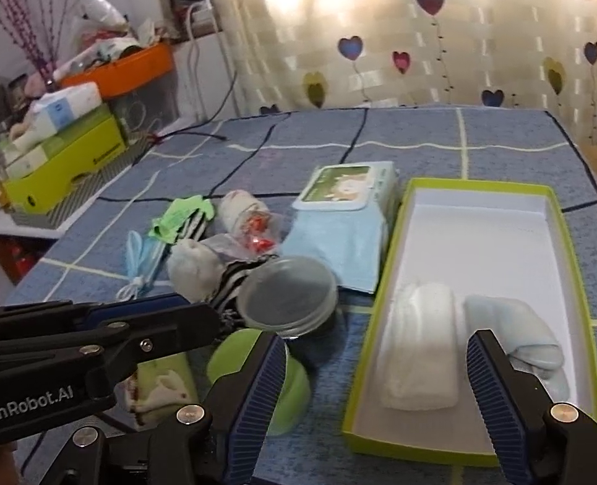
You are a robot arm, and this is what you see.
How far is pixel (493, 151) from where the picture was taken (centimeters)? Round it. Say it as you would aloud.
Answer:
forty-six centimetres
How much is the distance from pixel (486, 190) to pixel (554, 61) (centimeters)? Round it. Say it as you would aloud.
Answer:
forty-four centimetres
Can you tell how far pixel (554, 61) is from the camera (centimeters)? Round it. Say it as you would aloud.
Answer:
fifty-four centimetres
